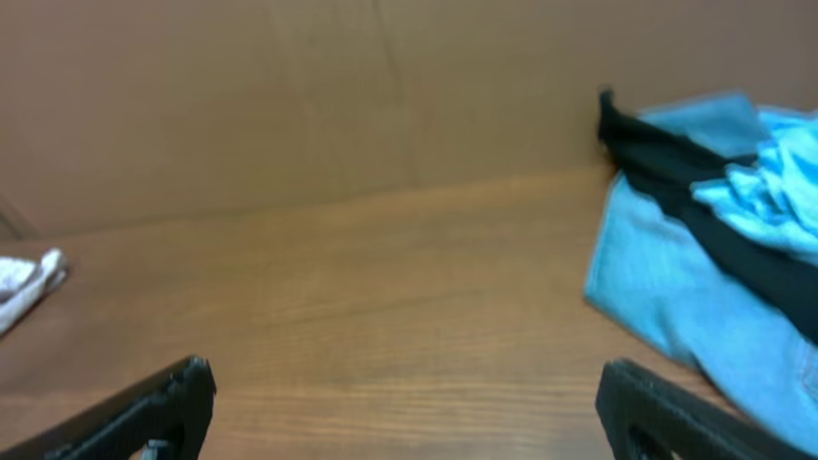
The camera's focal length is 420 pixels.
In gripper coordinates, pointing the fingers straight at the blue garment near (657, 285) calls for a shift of 234 millimetres right and 138 millimetres down.
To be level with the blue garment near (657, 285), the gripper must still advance 259 millimetres.
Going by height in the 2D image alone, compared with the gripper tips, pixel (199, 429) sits lower.
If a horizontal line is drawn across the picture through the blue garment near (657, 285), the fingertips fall below it.
